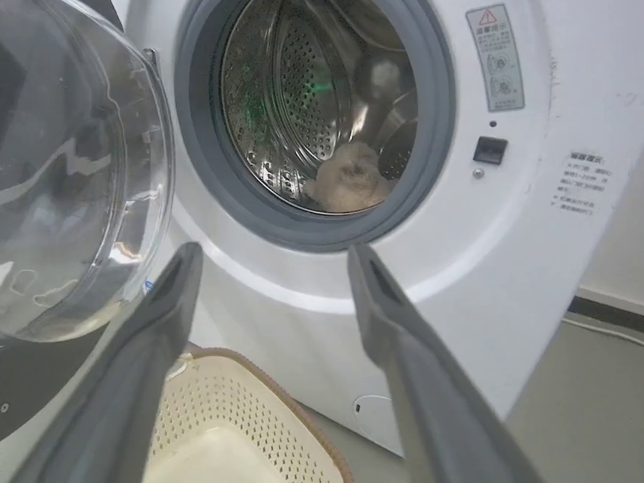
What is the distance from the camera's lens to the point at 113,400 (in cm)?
5.9

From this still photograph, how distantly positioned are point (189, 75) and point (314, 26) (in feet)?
1.251

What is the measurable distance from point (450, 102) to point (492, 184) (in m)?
0.083

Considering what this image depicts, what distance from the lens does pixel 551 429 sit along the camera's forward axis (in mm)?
660

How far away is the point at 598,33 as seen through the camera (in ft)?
0.858

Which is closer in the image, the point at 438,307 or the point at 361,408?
the point at 438,307

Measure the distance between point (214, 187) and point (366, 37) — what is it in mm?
402

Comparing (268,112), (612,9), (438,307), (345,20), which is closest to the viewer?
(612,9)

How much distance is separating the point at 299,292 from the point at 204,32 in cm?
35.1

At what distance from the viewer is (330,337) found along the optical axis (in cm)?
50.9

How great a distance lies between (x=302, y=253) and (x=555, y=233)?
0.270 metres

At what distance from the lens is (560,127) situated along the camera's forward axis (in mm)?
294

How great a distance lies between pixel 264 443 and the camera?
21.52 inches

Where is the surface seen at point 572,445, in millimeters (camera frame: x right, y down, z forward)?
(399, 326, 638)

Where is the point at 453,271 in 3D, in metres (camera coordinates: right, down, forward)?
(0.131, 0.030, 0.394)

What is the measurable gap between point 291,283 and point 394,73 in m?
0.449

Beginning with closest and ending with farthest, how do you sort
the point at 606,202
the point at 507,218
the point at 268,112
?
the point at 606,202 → the point at 507,218 → the point at 268,112

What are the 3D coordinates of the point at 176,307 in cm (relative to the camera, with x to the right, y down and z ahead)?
(-3.4, 1.6, 8.2)

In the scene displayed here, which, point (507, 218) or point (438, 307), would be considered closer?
point (507, 218)

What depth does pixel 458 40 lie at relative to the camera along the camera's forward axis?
311 mm

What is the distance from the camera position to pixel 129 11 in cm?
41.0

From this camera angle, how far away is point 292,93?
79.3cm
